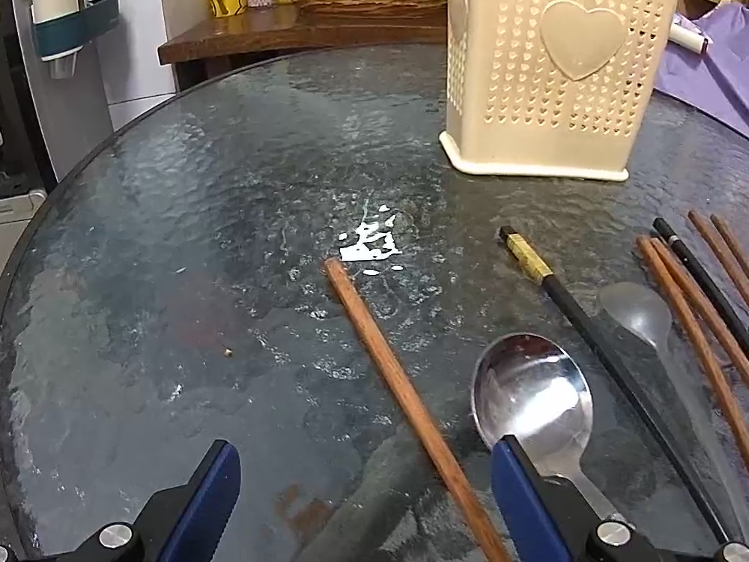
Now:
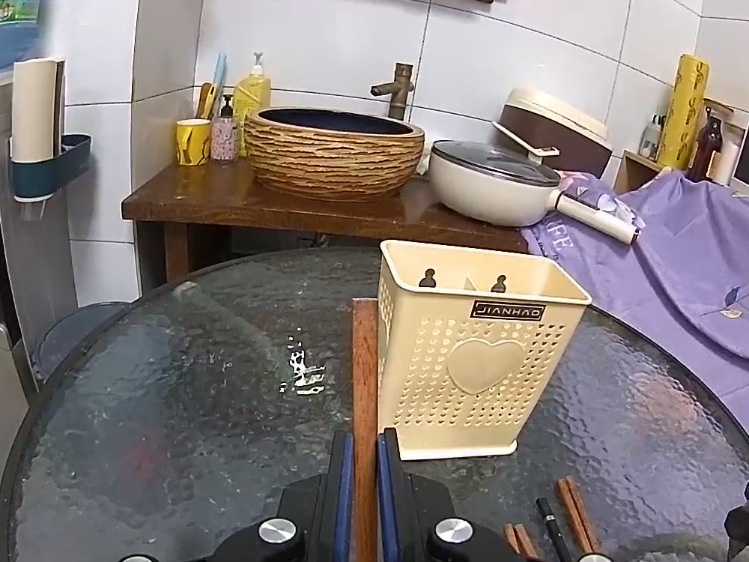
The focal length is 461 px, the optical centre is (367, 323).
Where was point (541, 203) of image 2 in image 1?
hidden
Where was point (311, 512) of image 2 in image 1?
on the gripper
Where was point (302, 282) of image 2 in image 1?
[359, 67]
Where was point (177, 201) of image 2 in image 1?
[216, 36]
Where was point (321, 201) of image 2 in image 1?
[371, 19]
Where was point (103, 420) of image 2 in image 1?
[135, 179]
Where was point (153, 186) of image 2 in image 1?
[190, 34]
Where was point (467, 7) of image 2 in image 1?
out of view
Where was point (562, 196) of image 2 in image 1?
hidden
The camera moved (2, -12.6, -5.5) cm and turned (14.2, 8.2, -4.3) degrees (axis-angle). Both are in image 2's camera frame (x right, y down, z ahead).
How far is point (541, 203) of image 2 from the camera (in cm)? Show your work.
In image 1: hidden, so can't triangulate
Estimated depth ~ 84.5 cm
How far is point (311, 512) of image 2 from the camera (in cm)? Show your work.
In image 1: it moves with the camera, so can't triangulate
Estimated depth ~ 8.1 cm
